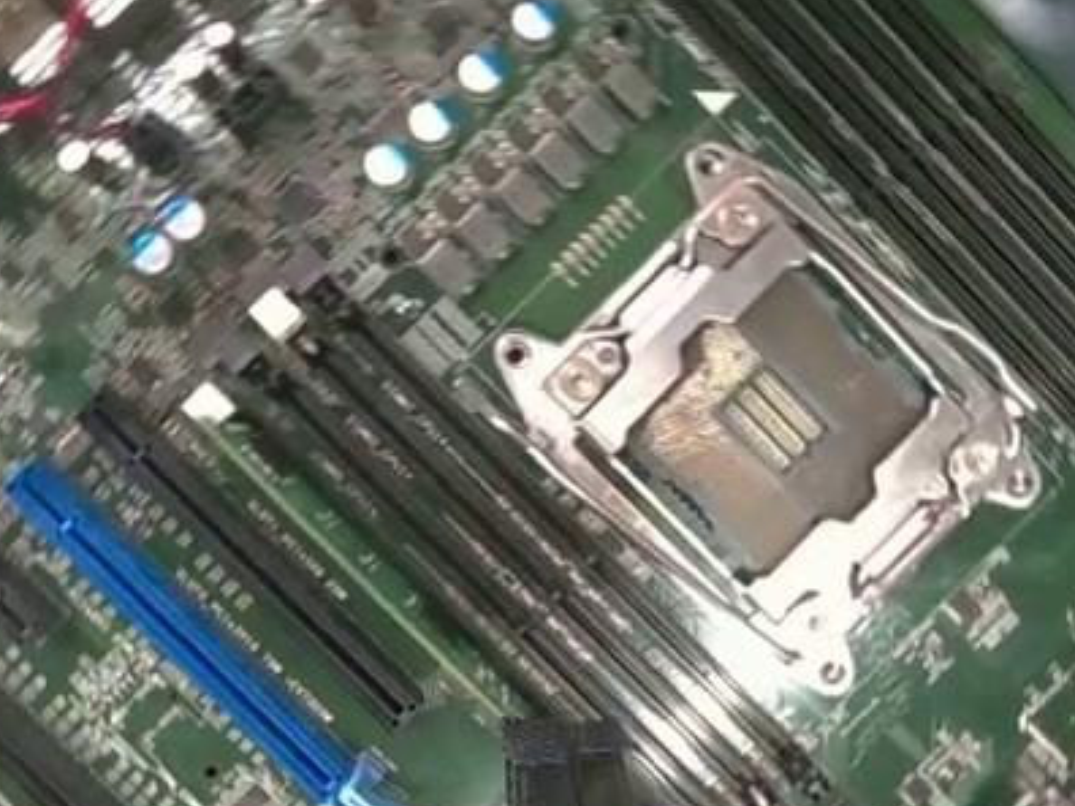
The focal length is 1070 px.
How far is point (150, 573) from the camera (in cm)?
21.5
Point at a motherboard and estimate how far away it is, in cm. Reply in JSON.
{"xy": [533, 275], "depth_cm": 22.3}
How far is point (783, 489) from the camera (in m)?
0.223
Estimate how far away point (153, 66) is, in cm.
21.8
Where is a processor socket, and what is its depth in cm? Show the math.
Position in the image: (769, 411)
Opposite edges: (636, 274), (920, 554)
Span in pixels = √((920 − 636)² + (554 − 274)²) = 399 px
Real span ≈ 8.3 cm
Depth = focal length × real span / span in pixels = 1070 × 8.3 / 399 = 22.3 cm
